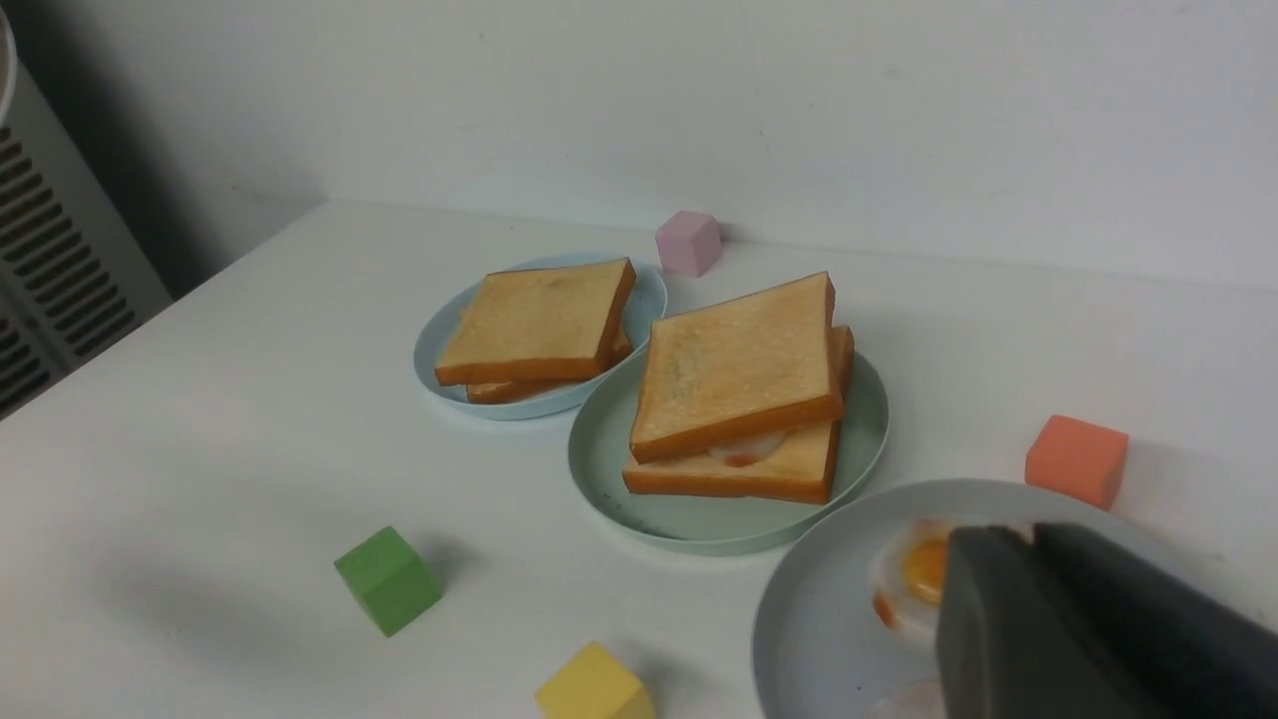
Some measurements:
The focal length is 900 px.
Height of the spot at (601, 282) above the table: 0.035 meters
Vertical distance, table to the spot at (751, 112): 0.105 meters
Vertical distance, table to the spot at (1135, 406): 0.000 meters
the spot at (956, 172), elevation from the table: 0.066 meters
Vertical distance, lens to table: 0.360 meters
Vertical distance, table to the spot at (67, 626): 0.000 meters
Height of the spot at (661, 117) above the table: 0.101 meters
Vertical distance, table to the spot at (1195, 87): 0.123 meters
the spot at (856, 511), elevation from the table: 0.017 meters
